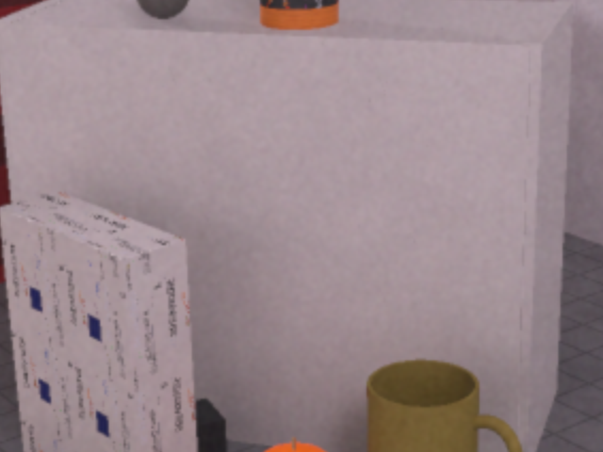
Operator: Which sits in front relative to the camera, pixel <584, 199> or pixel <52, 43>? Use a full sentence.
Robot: When pixel <584, 199> and pixel <52, 43> are compared by distance to the camera, the closer is pixel <52, 43>.
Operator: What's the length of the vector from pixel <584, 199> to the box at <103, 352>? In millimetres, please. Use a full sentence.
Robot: Measured in 3D, the distance from pixel <584, 199> to the box at <103, 352> is 733 mm.
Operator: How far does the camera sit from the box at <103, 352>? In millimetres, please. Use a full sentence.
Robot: The distance from the camera to the box at <103, 352> is 1031 mm.
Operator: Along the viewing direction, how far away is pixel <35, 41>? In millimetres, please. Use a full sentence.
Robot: Relative to the camera, pixel <35, 41> sits at a depth of 1112 mm.
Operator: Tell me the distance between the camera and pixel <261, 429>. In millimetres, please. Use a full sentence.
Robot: Relative to the camera, pixel <261, 429> sits at a depth of 1165 mm.
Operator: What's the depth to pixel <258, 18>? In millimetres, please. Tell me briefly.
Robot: Pixel <258, 18> sits 1110 mm from the camera.
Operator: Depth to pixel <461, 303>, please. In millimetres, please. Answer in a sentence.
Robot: The distance between the camera and pixel <461, 303> comes out to 1074 mm.
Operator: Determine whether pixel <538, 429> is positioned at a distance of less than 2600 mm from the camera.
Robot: yes
